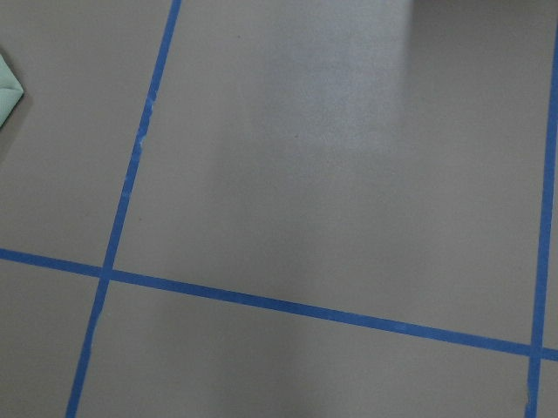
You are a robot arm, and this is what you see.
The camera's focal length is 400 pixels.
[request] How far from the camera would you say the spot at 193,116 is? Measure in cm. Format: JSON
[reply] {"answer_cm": 41}
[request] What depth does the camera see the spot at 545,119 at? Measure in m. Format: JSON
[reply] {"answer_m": 0.39}
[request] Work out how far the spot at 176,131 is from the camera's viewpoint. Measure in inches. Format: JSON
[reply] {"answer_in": 16}
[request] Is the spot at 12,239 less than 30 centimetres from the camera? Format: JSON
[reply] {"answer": false}
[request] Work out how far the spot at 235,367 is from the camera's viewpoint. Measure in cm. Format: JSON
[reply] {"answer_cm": 37}
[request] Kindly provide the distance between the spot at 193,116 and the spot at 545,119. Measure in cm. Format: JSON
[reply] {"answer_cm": 35}
